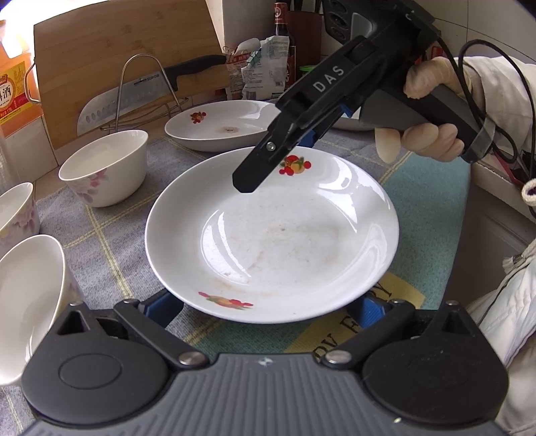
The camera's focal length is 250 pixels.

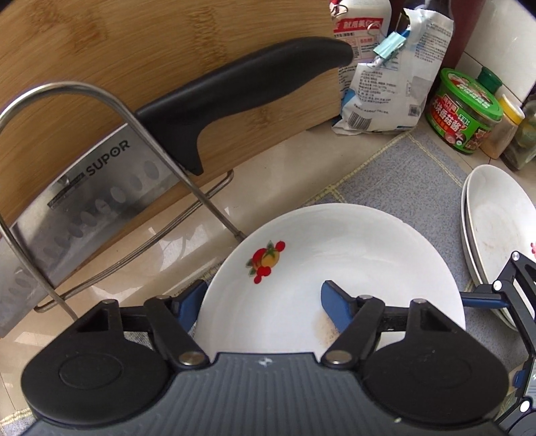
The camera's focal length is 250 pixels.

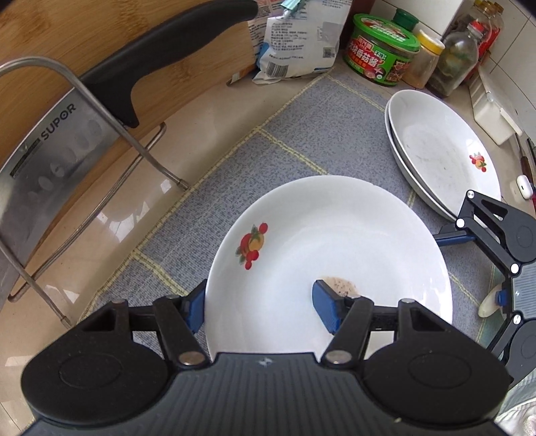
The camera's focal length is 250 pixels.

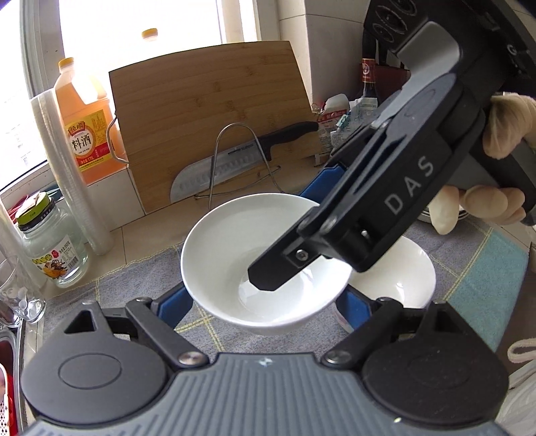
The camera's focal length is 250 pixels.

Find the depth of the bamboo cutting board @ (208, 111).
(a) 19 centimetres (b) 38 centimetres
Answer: b
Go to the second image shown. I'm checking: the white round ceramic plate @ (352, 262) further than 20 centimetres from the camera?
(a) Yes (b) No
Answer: b
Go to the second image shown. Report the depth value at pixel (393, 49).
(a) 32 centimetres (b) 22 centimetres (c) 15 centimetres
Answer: c
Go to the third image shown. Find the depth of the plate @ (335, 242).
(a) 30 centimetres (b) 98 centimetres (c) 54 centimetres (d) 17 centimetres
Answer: d
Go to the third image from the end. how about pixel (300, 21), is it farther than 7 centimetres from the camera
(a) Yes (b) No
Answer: a
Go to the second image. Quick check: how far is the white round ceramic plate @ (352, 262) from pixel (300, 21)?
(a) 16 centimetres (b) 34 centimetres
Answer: a
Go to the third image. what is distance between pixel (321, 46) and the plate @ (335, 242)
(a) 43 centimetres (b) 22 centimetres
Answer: b
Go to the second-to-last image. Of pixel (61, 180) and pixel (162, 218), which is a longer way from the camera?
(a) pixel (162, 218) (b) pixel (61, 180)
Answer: a
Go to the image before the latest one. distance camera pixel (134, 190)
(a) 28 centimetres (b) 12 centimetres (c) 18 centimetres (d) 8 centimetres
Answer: c
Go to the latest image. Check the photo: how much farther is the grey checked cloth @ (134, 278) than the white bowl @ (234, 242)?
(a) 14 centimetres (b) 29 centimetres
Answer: a
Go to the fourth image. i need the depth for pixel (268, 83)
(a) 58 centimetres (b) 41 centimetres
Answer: b
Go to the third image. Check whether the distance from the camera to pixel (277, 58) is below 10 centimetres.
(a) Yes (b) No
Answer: b
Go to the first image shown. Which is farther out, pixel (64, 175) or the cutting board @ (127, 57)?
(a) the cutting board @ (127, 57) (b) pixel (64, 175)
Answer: a
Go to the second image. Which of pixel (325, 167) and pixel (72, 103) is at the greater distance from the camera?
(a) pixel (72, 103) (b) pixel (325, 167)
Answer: b
